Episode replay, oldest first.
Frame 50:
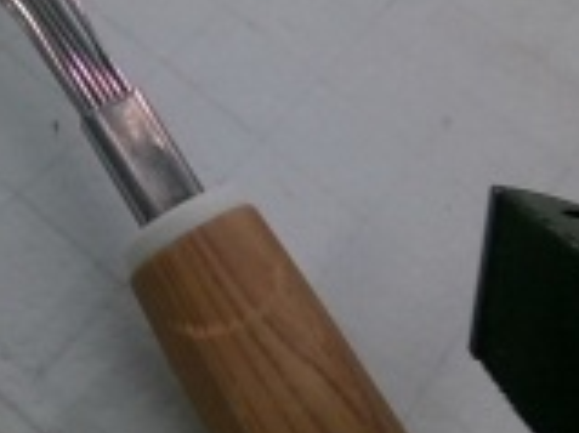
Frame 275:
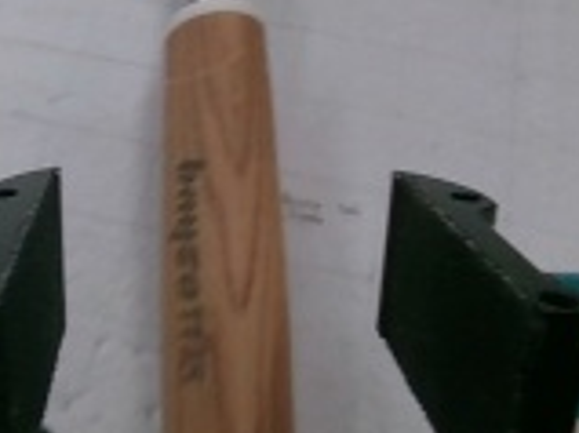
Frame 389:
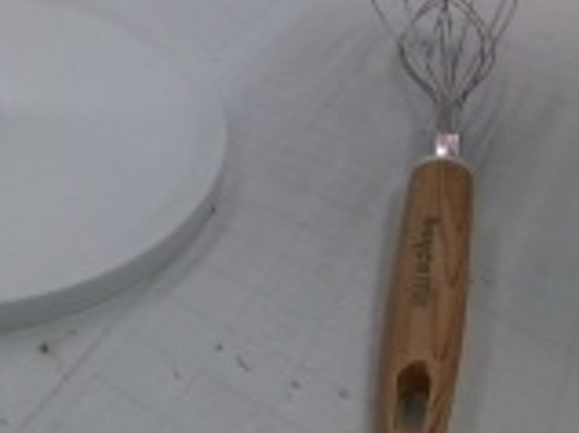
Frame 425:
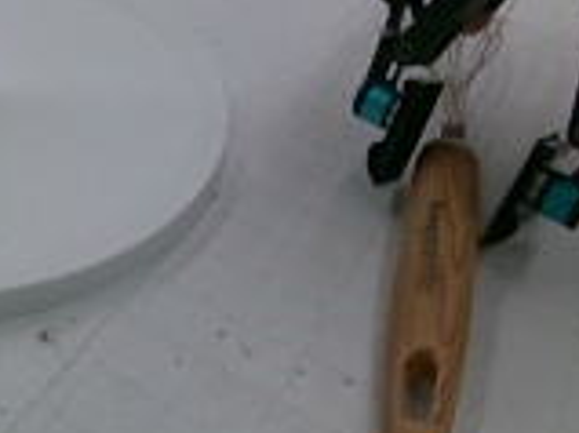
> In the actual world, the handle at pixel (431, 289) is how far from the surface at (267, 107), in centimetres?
Around 12.2cm.
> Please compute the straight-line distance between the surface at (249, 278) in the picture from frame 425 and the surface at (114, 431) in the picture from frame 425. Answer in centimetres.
Around 7.2cm.
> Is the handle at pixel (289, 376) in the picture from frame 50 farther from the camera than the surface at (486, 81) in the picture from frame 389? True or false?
False.
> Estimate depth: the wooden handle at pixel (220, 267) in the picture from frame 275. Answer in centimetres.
Around 13.2cm.
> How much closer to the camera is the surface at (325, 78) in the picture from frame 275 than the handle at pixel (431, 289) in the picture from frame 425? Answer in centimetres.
6.5cm.
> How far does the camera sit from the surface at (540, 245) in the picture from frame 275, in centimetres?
Around 16.6cm.
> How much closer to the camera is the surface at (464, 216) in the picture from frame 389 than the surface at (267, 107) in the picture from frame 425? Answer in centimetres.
5.1cm.
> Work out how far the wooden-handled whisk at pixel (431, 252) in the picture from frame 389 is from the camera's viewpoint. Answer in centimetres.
Around 26.4cm.
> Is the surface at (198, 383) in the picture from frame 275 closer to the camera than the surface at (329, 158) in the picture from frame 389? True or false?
True.
